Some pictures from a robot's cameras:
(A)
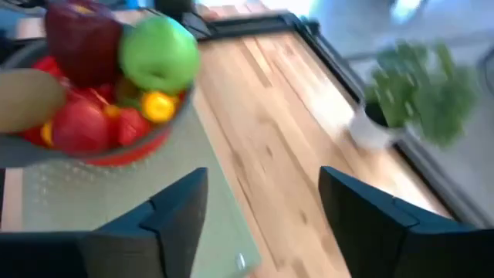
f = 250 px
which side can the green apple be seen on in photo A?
left

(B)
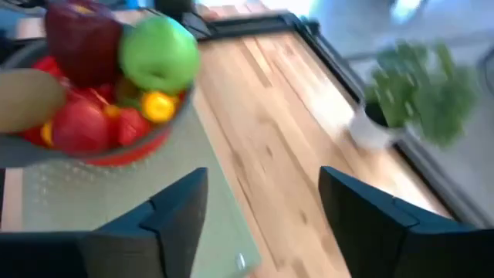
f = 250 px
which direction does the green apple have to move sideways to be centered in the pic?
right

